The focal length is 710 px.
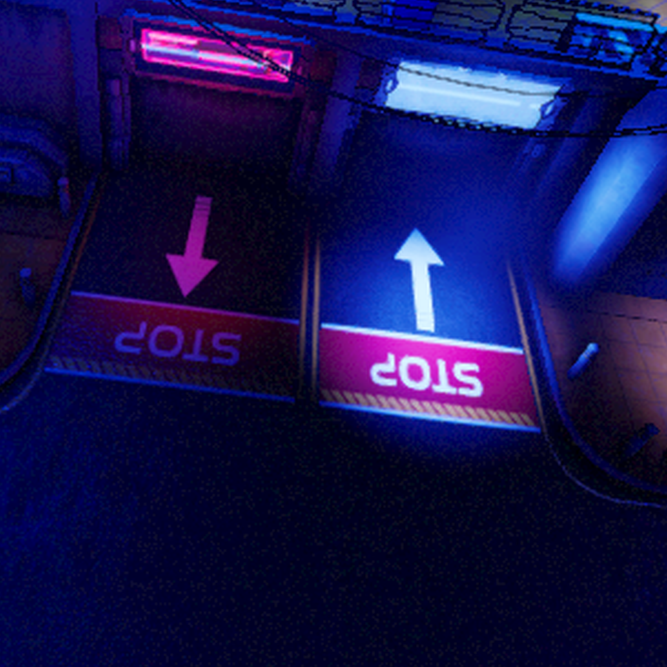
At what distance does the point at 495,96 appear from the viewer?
1389 cm

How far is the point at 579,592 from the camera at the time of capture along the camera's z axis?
1303 centimetres

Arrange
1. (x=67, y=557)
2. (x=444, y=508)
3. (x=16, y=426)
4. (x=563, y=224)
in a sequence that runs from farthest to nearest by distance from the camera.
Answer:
(x=563, y=224), (x=444, y=508), (x=16, y=426), (x=67, y=557)

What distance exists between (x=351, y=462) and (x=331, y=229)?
5.60 metres

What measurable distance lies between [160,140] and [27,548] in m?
9.17

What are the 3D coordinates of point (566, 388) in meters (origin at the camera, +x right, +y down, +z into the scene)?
(4.61, 0.94, 15.04)

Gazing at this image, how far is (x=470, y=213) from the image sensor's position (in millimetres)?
17702

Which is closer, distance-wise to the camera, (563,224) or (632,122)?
(632,122)

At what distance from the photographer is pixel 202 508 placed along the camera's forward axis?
12.4 meters

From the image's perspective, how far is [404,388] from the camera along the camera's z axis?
14.5 meters

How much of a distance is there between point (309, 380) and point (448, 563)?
3.93 metres

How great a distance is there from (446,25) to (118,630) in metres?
11.6

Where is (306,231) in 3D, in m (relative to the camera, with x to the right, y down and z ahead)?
(-0.64, -2.45, 16.30)

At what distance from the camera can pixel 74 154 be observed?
51.9 ft

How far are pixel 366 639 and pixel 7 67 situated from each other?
1261cm

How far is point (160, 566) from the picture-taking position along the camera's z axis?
11823 mm

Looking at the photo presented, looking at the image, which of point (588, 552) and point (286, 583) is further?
point (588, 552)

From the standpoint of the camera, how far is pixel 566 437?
574 inches

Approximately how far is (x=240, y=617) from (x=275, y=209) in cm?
860

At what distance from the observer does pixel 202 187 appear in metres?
16.5

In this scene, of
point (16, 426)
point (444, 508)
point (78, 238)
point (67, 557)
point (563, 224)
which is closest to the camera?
point (67, 557)

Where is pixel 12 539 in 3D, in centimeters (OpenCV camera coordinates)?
(-502, 308, 1154)
